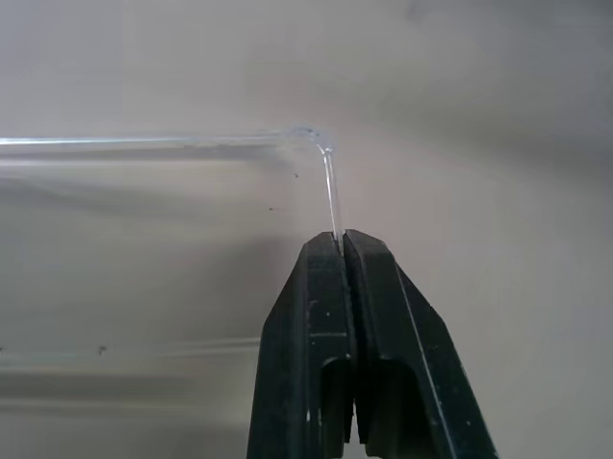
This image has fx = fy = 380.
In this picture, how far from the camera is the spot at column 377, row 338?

About 5.9cm

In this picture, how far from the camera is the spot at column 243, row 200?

About 12.1cm

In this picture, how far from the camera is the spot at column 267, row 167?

About 12.6cm

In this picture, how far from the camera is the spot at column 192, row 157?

About 12.3cm

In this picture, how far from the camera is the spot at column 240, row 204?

About 12.1cm

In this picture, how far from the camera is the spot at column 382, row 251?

About 7.7cm

